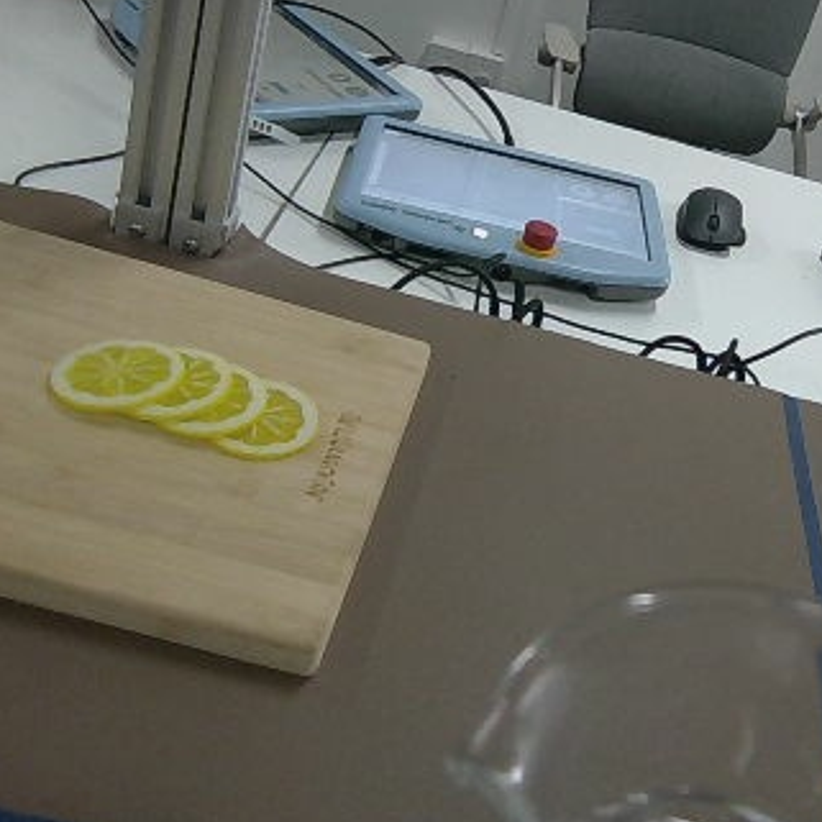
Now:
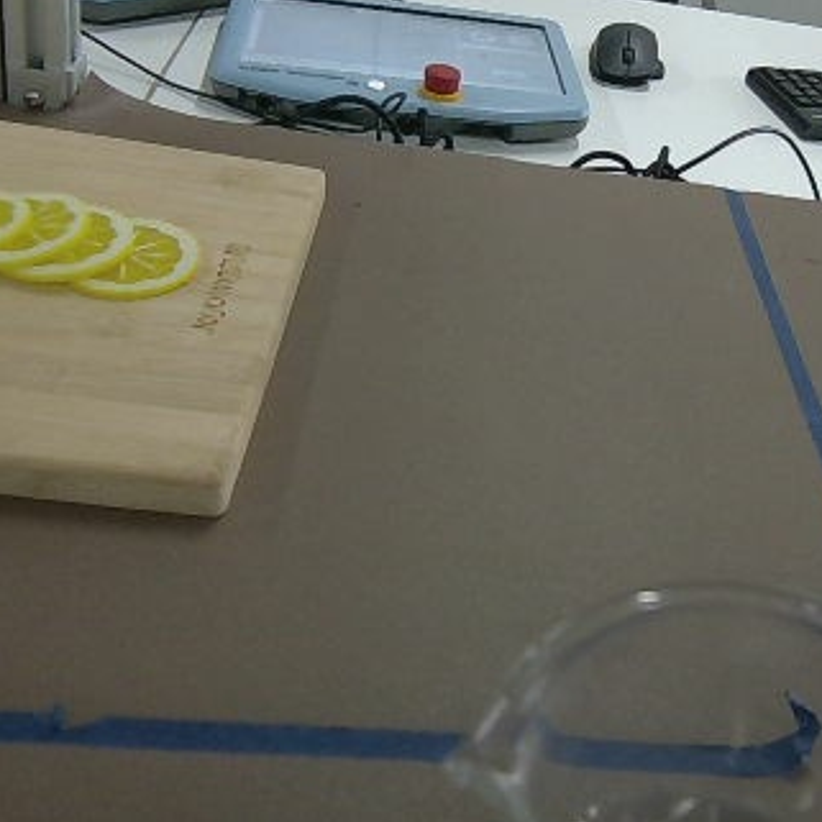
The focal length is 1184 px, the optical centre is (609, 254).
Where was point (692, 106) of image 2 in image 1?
[767, 278]
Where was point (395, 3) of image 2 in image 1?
[507, 148]
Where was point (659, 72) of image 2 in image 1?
[740, 240]
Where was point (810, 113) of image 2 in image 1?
out of view
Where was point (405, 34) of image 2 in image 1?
[512, 181]
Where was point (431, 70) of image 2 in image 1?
[531, 226]
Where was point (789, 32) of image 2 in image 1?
out of view
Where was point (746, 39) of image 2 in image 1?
out of view
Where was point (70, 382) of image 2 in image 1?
[202, 537]
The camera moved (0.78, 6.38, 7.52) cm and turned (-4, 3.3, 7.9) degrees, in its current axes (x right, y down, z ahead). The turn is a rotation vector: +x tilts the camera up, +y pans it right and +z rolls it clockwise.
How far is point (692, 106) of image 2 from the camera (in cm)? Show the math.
In image 1: (767, 278)
Lens distortion: small
With the camera's turn undone = (767, 278) rotated by (4, -3.3, -7.9) degrees = (695, 178)
Disparity in y = 178 - 106 = 72 px
Pixels from centre = 178 - 254 = -76 px
Depth = (focal length * move down - pixels from centre * move ahead) / disparity = (1184 * 6.38 - (-76) * 7.52) / 72 = (7553.92 - (-571.52)) / 72 = 8125.44 / 72 = 112.9 cm
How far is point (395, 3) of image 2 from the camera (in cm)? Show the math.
In image 1: (507, 148)
Lens distortion: small
With the camera's turn undone = (507, 148) rotated by (4, -3.3, -7.9) degrees = (417, 83)
Disparity in y = 83 - 3 = 80 px
Pixels from centre = 83 - 254 = -171 px
Depth = (focal length * move down - pixels from centre * move ahead) / disparity = (1184 * 6.38 - (-171) * 7.52) / 80 = (7553.92 - (-1285.92)) / 80 = 8839.84 / 80 = 110.5 cm
